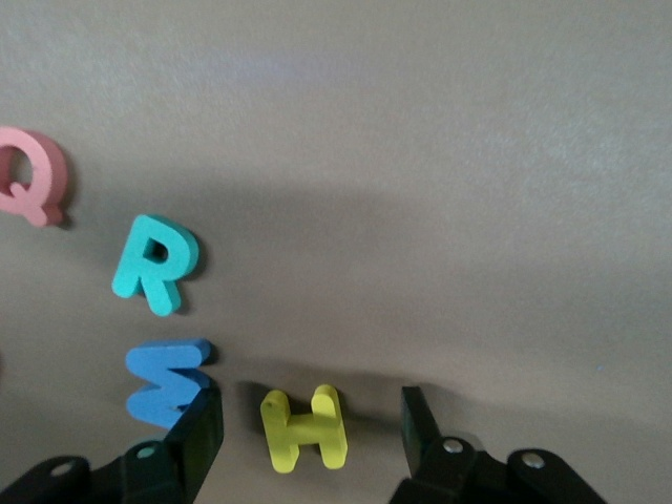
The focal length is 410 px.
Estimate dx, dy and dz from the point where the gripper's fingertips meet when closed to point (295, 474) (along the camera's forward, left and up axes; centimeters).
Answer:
(0.3, 0.7, -3.1)

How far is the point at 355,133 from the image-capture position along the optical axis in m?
0.14

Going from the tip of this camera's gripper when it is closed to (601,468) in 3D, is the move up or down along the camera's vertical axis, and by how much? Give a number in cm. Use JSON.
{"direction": "down", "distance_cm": 2.2}

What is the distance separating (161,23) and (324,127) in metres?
0.07

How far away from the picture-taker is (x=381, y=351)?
15.4cm

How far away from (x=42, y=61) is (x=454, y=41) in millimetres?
150

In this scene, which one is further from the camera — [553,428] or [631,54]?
[553,428]

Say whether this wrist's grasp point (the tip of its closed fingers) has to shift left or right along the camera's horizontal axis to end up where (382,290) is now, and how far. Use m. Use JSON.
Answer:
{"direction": "right", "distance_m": 0.027}

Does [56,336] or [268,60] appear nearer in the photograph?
[268,60]

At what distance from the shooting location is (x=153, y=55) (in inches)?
5.75

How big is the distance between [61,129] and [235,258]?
84 millimetres

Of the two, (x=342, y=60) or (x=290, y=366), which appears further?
(x=290, y=366)

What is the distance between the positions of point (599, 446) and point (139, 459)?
0.518 feet

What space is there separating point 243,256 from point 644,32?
0.15 metres

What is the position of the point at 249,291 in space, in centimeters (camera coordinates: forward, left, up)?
(15.6, 3.4, -1.4)

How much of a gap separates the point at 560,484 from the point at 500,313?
0.206 feet

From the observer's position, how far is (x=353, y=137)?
0.469 ft

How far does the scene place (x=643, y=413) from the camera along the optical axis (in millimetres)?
147

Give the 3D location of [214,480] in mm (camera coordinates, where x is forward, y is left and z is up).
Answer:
(172, 53, -97)

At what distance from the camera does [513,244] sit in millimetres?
143

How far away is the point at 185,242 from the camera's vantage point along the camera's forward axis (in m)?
0.15

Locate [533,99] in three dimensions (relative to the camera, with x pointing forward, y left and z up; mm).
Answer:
(135, -65, 52)

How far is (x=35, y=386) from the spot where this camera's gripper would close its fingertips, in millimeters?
121

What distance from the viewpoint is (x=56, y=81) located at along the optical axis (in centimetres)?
15.2

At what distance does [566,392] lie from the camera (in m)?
0.15
